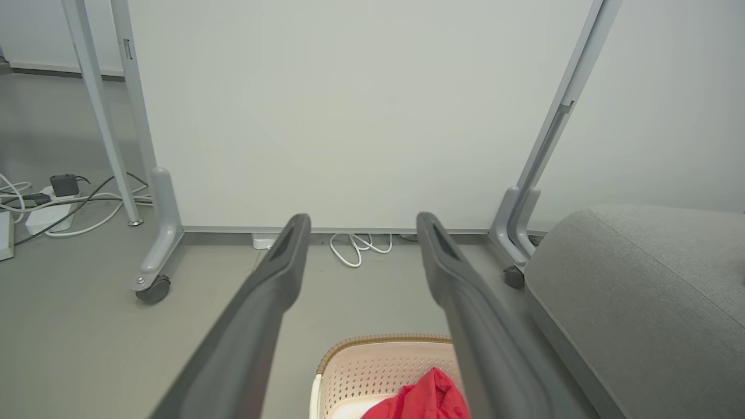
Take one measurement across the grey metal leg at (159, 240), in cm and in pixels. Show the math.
Actual size ≈ 24.0 cm
Edge pixels: (152, 283), (171, 181)
Apparent size = √((171 - 152)² + (283 - 181)²) = 104 px
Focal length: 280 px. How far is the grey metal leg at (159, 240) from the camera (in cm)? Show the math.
Depth = focal length × actual size / apparent size = 280 × 24.0 / 104 = 64.6 cm
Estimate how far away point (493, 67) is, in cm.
65.7
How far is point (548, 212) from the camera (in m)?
0.938
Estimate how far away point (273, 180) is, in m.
0.714
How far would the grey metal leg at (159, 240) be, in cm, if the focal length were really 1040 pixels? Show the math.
Depth = focal length × actual size / apparent size = 1040 × 24.0 / 104 = 240.0 cm
